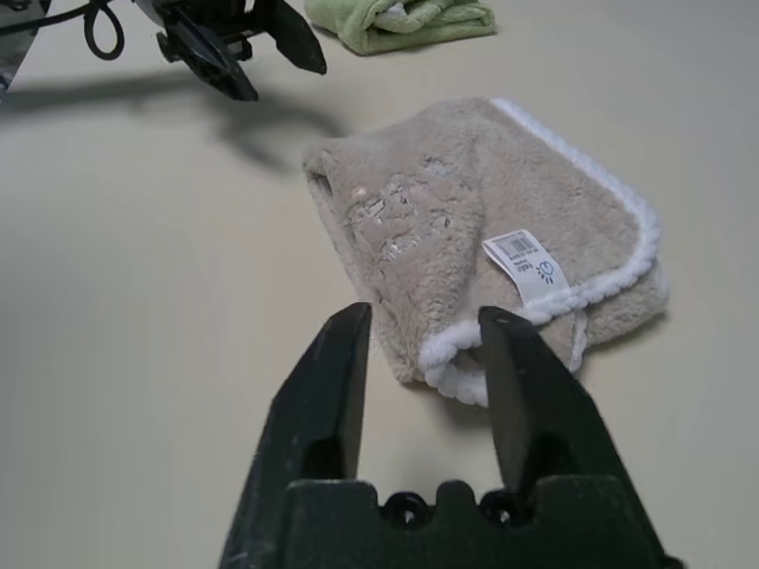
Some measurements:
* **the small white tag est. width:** 32 mm.
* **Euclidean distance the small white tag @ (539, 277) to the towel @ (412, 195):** 69 mm.
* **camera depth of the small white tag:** 192 mm.
